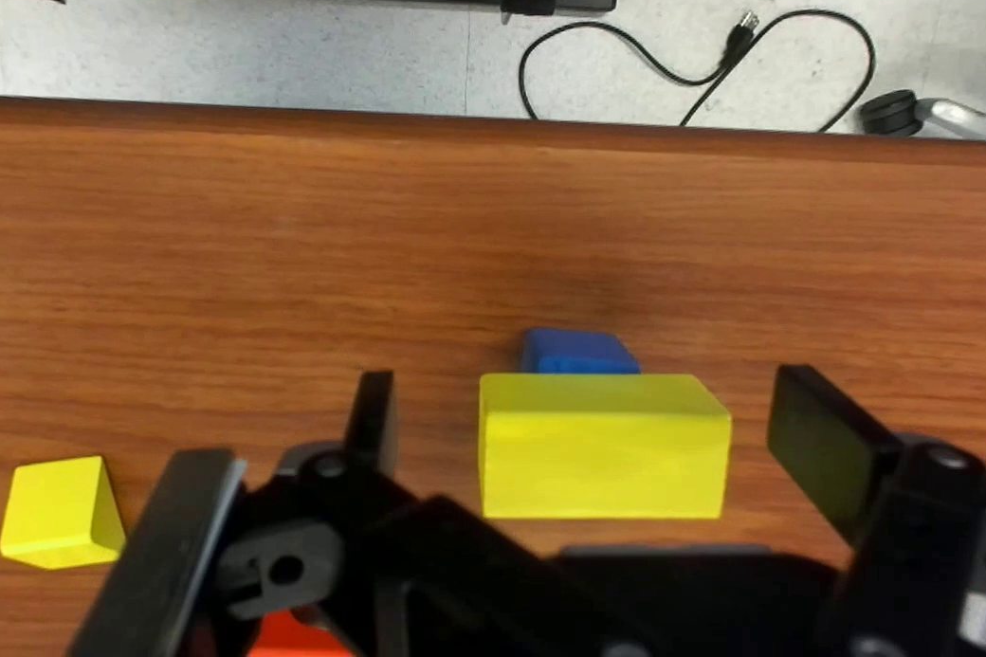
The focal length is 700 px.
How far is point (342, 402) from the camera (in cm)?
23.2
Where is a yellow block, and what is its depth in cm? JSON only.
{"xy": [602, 463], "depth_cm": 15.6}
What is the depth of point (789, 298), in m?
0.23
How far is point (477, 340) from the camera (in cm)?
22.8
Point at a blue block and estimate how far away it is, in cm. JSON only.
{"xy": [578, 352], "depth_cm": 20.4}
